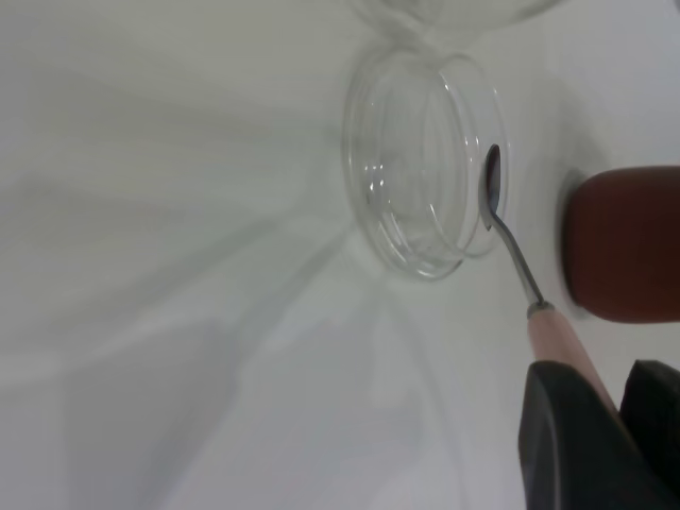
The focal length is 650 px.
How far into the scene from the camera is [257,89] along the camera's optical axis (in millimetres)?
192

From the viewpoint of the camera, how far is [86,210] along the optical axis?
148 mm

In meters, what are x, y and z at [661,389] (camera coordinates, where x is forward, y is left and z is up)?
(0.112, -0.053, -0.022)

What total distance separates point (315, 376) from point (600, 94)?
1.118ft

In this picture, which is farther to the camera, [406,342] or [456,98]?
[456,98]

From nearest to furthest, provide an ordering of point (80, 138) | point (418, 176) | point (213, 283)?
point (80, 138)
point (213, 283)
point (418, 176)

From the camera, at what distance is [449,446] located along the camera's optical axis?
275 mm

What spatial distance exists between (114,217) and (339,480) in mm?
117

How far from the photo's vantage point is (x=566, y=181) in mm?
391

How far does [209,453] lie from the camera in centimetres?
17.4

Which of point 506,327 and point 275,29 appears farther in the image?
point 506,327

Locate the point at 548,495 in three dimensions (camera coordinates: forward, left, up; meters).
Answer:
(0.089, -0.027, -0.031)

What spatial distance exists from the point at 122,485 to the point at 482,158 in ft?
0.707

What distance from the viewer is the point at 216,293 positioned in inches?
6.99

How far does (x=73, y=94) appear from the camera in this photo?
14.7 cm

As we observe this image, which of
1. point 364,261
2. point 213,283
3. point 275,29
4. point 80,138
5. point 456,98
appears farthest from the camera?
point 456,98

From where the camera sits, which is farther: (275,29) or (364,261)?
(364,261)

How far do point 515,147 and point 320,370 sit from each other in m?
0.183

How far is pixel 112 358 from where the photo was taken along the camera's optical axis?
152 millimetres

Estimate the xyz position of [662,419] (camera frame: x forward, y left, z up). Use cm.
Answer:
(10.2, -4.9, -2.4)

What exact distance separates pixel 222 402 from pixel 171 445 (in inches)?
0.73

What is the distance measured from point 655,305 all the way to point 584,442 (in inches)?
11.37

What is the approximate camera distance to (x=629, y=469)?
3.54 inches
